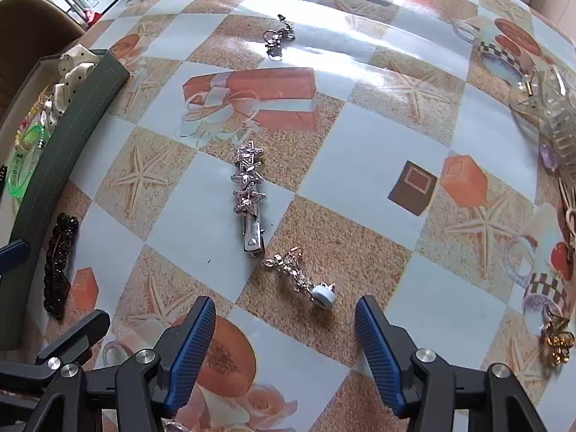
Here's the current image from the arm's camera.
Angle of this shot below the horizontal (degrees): 73
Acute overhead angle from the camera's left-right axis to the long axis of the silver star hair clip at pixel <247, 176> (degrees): 84
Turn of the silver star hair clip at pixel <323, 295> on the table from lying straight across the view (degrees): 40
